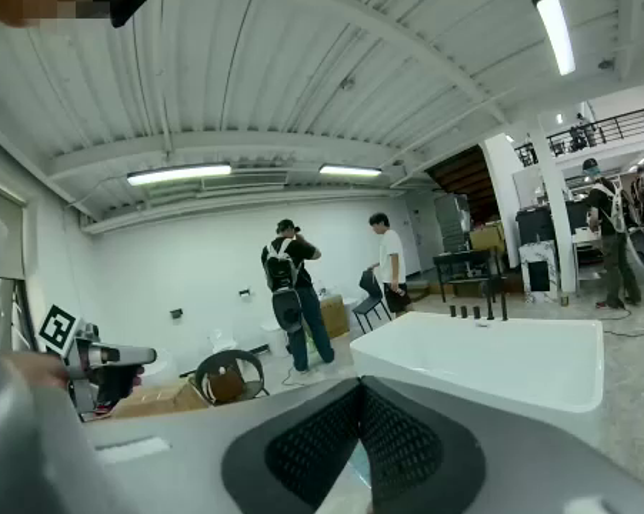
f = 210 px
Checking: how far is the surface at <384, 113> from my camera right now?
Answer:
Depth: 2.60 m.
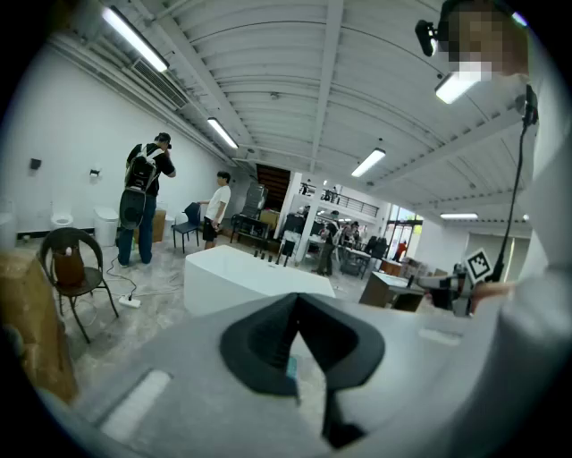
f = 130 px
Checking: how far is the tub at <242, 276> from my camera right now?
Answer:
Depth: 1.19 m.
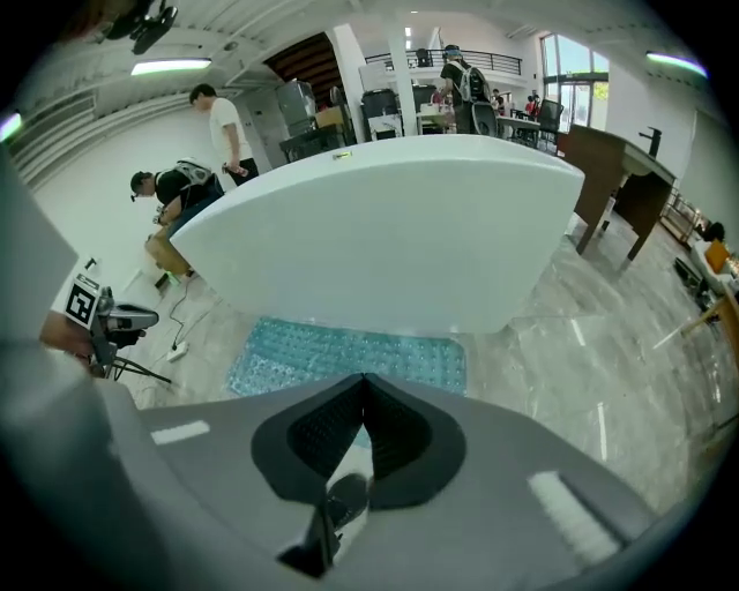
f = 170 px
Checking: how far is the mat at <346, 356> from my camera right now?
Answer:
Depth: 0.65 m.
